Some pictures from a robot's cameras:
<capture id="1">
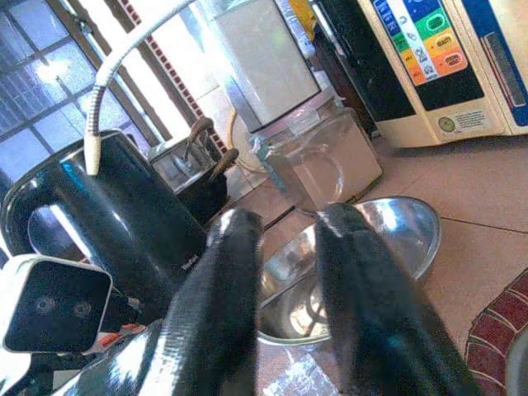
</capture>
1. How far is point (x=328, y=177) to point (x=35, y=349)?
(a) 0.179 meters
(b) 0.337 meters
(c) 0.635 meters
b
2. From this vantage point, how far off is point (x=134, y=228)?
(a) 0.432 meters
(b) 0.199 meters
a
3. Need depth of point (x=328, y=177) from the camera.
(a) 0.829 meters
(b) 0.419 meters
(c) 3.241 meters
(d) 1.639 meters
b
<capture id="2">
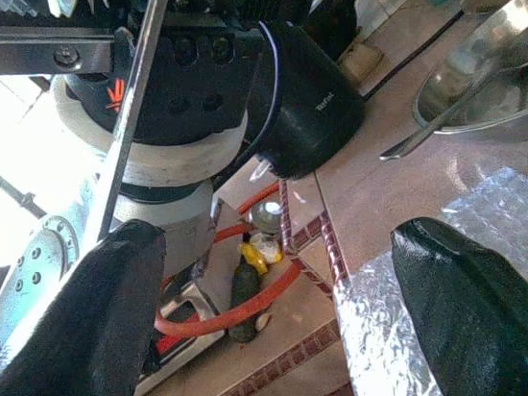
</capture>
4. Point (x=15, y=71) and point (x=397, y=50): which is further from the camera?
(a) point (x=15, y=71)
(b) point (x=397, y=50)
b
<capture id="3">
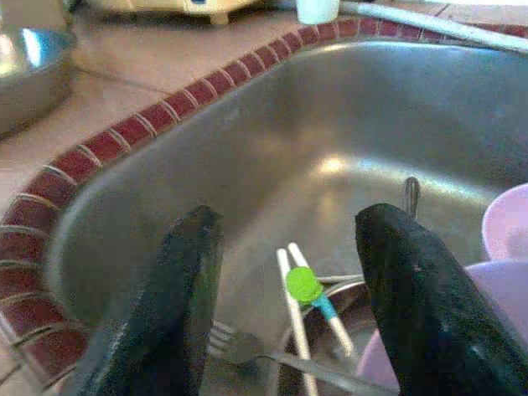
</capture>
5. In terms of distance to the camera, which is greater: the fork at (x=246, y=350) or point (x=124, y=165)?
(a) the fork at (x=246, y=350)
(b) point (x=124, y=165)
a
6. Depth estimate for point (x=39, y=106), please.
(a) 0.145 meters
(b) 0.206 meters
b
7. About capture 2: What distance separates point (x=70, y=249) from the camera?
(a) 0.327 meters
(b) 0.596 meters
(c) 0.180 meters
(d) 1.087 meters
c
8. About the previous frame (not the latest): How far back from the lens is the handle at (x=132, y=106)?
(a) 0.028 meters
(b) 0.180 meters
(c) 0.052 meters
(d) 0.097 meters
d
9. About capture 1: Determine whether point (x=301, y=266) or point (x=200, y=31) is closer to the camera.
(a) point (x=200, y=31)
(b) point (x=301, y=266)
b
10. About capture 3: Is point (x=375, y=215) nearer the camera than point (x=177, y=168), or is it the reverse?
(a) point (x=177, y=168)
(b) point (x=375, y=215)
b
